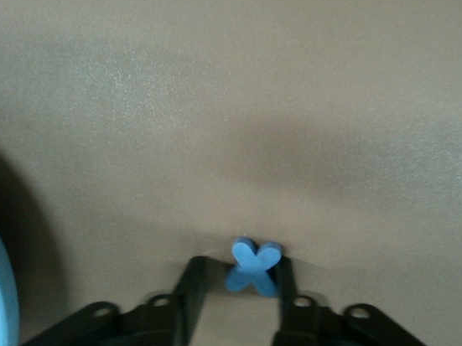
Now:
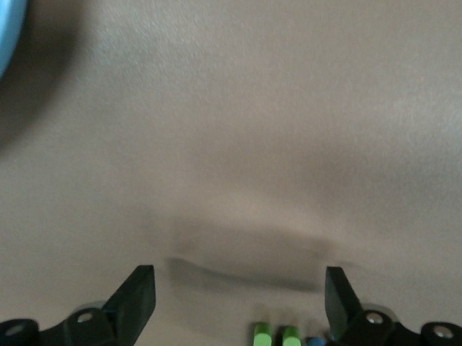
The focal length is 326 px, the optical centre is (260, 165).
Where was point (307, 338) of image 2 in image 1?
out of view
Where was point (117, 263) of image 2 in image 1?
out of view
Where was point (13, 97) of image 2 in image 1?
out of view
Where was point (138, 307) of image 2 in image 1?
on the gripper
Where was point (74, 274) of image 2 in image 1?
out of view
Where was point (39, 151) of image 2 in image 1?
out of view
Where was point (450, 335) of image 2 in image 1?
on the gripper
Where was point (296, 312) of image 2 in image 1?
out of view
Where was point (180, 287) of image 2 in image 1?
out of view
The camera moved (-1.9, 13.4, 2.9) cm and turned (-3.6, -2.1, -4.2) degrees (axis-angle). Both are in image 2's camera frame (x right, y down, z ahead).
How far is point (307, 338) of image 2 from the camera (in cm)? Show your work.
Match in image 1: out of view, so can't triangulate
Depth ≈ 16.2 cm
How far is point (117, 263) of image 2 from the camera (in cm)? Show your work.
Match in image 1: out of view, so can't triangulate
Depth ≈ 16.0 cm
